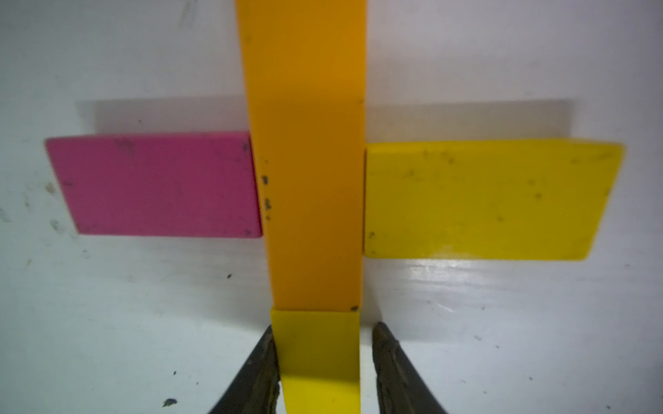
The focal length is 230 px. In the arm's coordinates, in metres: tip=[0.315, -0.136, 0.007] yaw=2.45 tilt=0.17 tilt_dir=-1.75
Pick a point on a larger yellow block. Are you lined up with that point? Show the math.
Larger yellow block: at (488, 200)
Spot straight below the gripper: (328, 335)
Error right in the image ≈ 0.044 m
Error up in the image ≈ 0.060 m
Image right, in the arm's axes = (cos(yaw), sin(yaw)) = (cos(2.45), sin(2.45)) = (-0.770, 0.638)
Image up, in the arm's axes = (-sin(yaw), cos(yaw)) = (-0.638, -0.770)
Move = error right · image right + error up · image up = 0.044 · (-0.770, 0.638) + 0.060 · (-0.638, -0.770) = (-0.072, -0.018) m
New position = tip + move = (0.315, -0.136) + (-0.072, -0.018) = (0.243, -0.154) m
Distance to move = √((-0.072)² + (-0.018)²) = 0.074 m
Lined up (within 0.02 m)? 0.074 ≥ 0.02, so no
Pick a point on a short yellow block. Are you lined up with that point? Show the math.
Short yellow block: at (316, 348)
Spot straight below the gripper: (328, 335)
Error right in the image ≈ -0.003 m
Error up in the image ≈ 0.009 m (as if seen from straight overhead; perspective puts the point's pixel below the landing spot)
Image right, in the arm's axes = (cos(yaw), sin(yaw)) = (cos(2.45), sin(2.45)) = (-0.770, 0.638)
Image up, in the arm's axes = (-sin(yaw), cos(yaw)) = (-0.638, -0.770)
Move = error right · image right + error up · image up = -0.003 · (-0.770, 0.638) + 0.009 · (-0.638, -0.770) = (-0.003, -0.009) m
New position = tip + move = (0.315, -0.136) + (-0.003, -0.009) = (0.312, -0.145) m
Distance to move = √((-0.003)² + (-0.009)²) = 0.009 m
Lined up (within 0.02 m)? 0.009 < 0.02, so yes
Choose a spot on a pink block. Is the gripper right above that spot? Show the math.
Pink block: at (154, 184)
Spot straight below the gripper: (328, 335)
Error right in the image ≈ -0.049 m
Error up in the image ≈ 0.062 m
Image right, in the arm's axes = (cos(yaw), sin(yaw)) = (cos(2.45), sin(2.45)) = (-0.770, 0.638)
Image up, in the arm's axes = (-sin(yaw), cos(yaw)) = (-0.638, -0.770)
Move = error right · image right + error up · image up = -0.049 · (-0.770, 0.638) + 0.062 · (-0.638, -0.770) = (-0.002, -0.079) m
New position = tip + move = (0.315, -0.136) + (-0.002, -0.079) = (0.313, -0.215) m
Distance to move = √((-0.002)² + (-0.079)²) = 0.079 m
Lined up (within 0.02 m)? 0.079 ≥ 0.02, so no
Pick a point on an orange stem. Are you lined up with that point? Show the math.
Orange stem: at (305, 161)
Spot straight below the gripper: (328, 335)
Error right in the image ≈ -0.004 m
Error up in the image ≈ 0.069 m
Image right, in the arm's axes = (cos(yaw), sin(yaw)) = (cos(2.45), sin(2.45)) = (-0.770, 0.638)
Image up, in the arm's axes = (-sin(yaw), cos(yaw)) = (-0.638, -0.770)
Move = error right · image right + error up · image up = -0.004 · (-0.770, 0.638) + 0.069 · (-0.638, -0.770) = (-0.041, -0.056) m
New position = tip + move = (0.315, -0.136) + (-0.041, -0.056) = (0.274, -0.192) m
Distance to move = √((-0.041)² + (-0.056)²) = 0.069 m
Lined up (within 0.02 m)? 0.069 ≥ 0.02, so no
